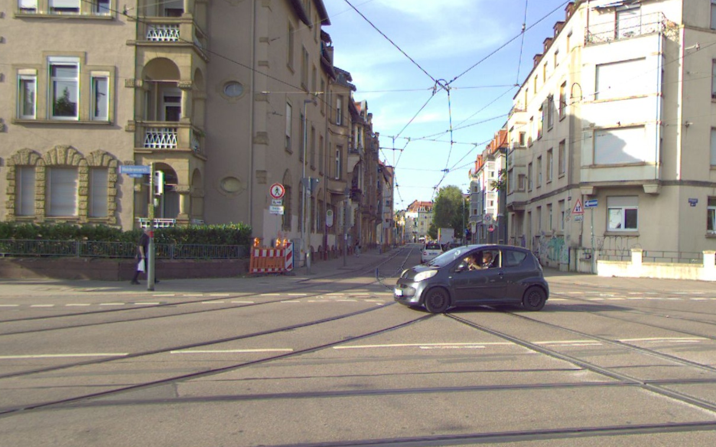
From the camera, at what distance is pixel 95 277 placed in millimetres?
17361

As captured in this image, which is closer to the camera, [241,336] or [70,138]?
[241,336]

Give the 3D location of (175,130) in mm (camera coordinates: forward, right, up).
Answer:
(23042, -7075, 3481)

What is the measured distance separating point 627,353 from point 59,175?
22197 millimetres

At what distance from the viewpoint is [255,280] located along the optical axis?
715 inches

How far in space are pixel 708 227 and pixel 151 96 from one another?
27.5 m

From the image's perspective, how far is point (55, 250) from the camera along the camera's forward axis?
18922 mm

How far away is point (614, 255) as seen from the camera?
25.7 metres

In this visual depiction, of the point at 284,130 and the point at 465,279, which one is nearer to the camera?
the point at 465,279

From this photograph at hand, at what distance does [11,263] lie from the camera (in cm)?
1892

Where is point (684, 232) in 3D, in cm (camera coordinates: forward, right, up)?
(2861, 1648, -47)

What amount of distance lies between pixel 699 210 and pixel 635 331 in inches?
920

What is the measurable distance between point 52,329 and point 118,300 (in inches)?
143

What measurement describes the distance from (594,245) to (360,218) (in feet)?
141

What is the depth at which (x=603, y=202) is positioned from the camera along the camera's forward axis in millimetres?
30754

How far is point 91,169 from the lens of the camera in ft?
76.3

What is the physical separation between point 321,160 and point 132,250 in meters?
23.7

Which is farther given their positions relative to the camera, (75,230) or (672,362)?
(75,230)

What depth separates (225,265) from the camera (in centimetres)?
2136

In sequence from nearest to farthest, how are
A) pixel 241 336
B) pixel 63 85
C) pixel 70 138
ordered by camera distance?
pixel 241 336
pixel 70 138
pixel 63 85

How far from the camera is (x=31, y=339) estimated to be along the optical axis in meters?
7.71

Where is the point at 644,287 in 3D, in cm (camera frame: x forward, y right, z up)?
(1863, 939, -204)

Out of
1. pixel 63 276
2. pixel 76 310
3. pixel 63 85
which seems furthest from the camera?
pixel 63 85
